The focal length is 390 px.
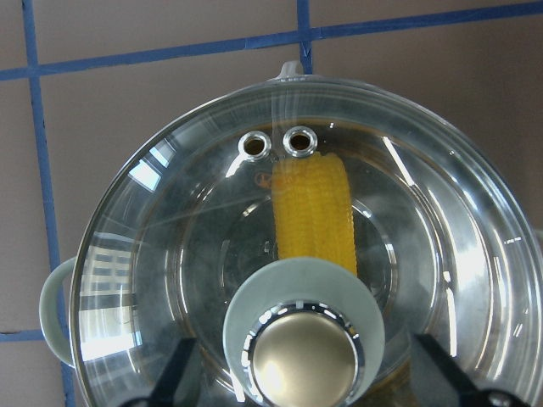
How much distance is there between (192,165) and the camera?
8.78 inches

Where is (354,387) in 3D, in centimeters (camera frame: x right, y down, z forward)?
(2.8, 6.8, 14.2)

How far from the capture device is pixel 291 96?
204mm

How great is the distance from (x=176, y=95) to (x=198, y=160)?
140 mm

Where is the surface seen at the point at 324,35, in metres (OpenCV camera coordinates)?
(0.040, -0.138, 0.326)

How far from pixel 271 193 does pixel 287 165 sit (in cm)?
2.5

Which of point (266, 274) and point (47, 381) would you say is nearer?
point (266, 274)

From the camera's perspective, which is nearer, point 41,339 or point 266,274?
point 266,274

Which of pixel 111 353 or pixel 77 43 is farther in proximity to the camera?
pixel 77 43

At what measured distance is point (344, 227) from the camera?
236mm

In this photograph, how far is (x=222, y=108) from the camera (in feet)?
0.666

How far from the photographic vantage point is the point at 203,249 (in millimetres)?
269

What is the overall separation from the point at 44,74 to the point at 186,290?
0.242 meters

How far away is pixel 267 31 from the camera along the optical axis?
1.081ft

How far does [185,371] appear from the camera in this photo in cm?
12.4

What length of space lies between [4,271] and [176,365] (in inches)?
12.58

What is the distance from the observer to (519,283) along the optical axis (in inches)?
7.83

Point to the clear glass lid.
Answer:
(153, 255)
